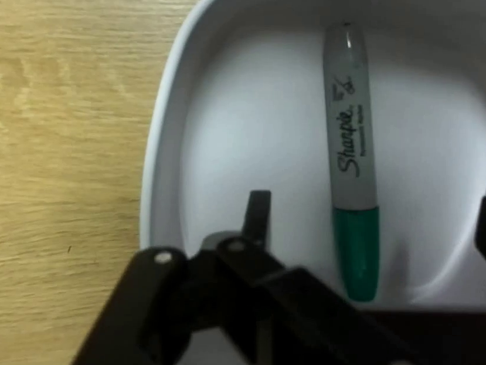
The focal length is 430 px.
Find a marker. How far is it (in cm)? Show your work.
Location: (350, 136)
Opposite edges: (329, 164), (374, 161)
Apparent span = sqrt((374 - 329)**2 + (164 - 161)**2) = 45 px
True span ~ 2.3 cm
Depth = focal length * true span / apparent span = 430 * 2.3 / 45 = 22.0 cm
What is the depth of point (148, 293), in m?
0.097
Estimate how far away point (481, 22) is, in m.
0.190
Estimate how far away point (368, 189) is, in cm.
22.2
